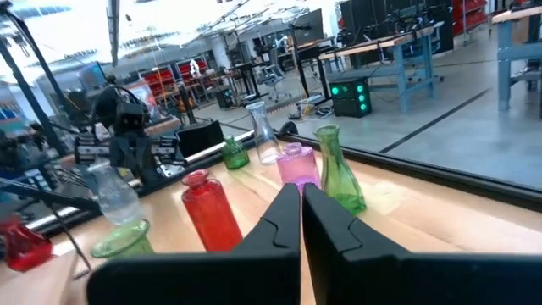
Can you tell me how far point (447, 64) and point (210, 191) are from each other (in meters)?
5.874

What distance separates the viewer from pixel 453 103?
10.373 feet

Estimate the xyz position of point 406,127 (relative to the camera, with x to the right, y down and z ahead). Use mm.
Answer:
(1446, -245, 2895)

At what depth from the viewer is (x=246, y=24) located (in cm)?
508.6

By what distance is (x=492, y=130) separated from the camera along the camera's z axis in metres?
2.312

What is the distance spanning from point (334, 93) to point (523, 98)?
80.70 inches

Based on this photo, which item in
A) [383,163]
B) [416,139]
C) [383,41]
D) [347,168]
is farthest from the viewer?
[383,41]

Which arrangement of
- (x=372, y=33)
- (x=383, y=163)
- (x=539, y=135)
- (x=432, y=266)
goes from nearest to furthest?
(x=432, y=266) < (x=383, y=163) < (x=539, y=135) < (x=372, y=33)

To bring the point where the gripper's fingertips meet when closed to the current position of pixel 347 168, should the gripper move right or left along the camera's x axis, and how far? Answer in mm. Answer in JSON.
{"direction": "right", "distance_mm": 97}

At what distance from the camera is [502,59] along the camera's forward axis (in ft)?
7.833

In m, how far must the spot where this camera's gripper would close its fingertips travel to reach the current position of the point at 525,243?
0.300

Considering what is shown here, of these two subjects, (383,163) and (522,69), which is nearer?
(383,163)

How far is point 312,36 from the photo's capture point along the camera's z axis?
4452 mm

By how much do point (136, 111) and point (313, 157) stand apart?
357 millimetres

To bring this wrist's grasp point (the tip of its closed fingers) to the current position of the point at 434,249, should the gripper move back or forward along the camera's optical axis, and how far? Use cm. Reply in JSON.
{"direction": "forward", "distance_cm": 18.3}

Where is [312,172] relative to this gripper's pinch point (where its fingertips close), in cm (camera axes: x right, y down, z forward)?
(6.6, 2.0, 38.0)

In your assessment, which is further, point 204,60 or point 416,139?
point 204,60

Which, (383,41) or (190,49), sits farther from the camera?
(190,49)

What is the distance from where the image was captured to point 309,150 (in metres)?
0.485

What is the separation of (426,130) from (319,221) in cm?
303.6

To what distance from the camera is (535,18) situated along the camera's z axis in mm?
2209

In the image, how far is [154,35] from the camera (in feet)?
16.078

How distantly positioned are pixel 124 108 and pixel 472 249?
0.578m

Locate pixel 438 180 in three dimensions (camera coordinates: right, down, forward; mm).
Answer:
(246, 43, 397)

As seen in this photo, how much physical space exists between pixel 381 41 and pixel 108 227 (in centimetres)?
332.5

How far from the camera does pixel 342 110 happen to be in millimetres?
3887

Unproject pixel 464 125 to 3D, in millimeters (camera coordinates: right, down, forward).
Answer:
(1830, -233, 2549)
